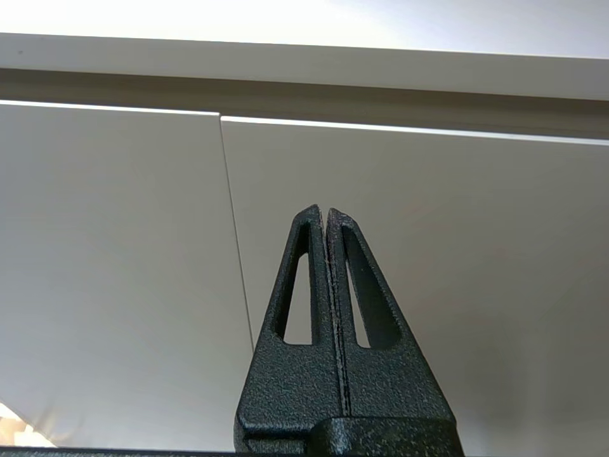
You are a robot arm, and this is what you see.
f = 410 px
[INFO] distance from camera to the surface at [387, 244]: 13.8in
[INFO] the surface at [31, 407] ↔ the white cabinet doors near [74, 254] distance: 20.8in
